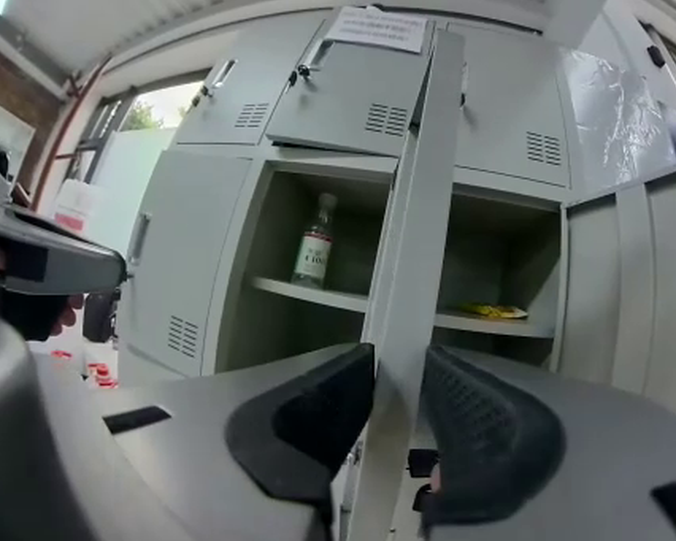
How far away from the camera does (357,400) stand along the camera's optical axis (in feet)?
0.351

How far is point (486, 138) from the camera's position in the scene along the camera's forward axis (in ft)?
1.039

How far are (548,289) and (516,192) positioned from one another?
229 mm

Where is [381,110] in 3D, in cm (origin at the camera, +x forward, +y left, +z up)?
(36.4, -6.6, 28.3)

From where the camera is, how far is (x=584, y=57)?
0.931ft

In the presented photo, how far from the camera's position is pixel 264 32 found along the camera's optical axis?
0.496 metres

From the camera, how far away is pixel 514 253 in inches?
21.46

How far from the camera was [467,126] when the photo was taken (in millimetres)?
328

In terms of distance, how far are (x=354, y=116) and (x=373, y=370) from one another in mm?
408

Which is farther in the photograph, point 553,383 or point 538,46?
point 538,46

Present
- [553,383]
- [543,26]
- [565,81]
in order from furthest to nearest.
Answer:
1. [543,26]
2. [565,81]
3. [553,383]

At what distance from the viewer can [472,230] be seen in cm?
59.3

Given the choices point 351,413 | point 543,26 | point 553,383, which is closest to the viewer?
point 553,383

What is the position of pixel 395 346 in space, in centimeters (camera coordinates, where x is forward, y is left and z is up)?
(11.1, -2.6, -3.6)

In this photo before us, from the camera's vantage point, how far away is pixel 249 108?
18.03 inches

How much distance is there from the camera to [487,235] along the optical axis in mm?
643

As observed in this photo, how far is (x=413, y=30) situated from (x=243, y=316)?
2.346 ft

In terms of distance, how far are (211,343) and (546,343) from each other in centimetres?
60.3

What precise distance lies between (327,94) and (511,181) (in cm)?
36.9

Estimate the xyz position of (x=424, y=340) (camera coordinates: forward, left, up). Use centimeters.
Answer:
(10.8, -3.9, -3.4)

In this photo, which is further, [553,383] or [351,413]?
[351,413]

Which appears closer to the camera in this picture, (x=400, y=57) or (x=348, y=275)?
(x=400, y=57)

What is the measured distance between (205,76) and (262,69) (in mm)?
2007
